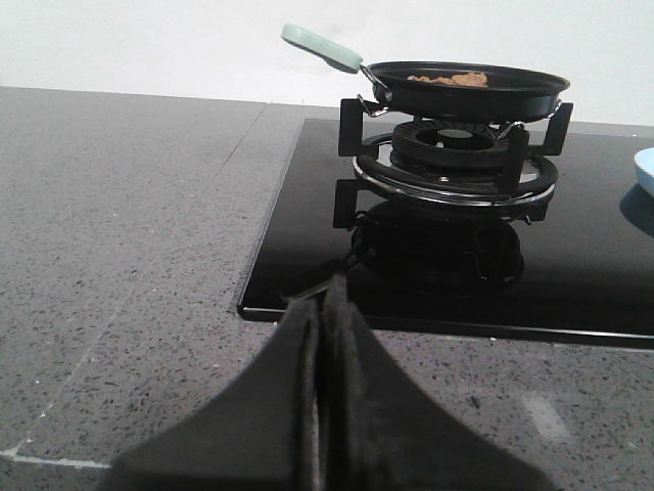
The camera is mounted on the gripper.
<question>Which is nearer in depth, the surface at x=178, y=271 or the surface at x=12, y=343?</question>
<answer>The nearer one is the surface at x=12, y=343.</answer>
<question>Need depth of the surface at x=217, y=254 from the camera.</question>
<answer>That's 309 mm.</answer>
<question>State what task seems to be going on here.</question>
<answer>Food seems to be being cooked in a pan on a stove.</answer>
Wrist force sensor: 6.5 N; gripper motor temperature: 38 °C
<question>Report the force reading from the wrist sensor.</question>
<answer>The wrist force sensor reads 6.5 N.</answer>
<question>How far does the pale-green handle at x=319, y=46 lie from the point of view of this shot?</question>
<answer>Roughly 360 mm from the viewpoint.</answer>
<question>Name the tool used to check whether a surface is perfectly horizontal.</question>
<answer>A spirit level is used to check whether a surface is horizontal.</answer>
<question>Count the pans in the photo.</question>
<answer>There is one pan.</answer>
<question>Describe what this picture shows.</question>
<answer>A black pan with a pale-green handle and some reddish-brown food in it sits on a burner set in a glossy black cooktop, with a speckled grey counter around it and dark gripper fingers in the foreground.</answer>
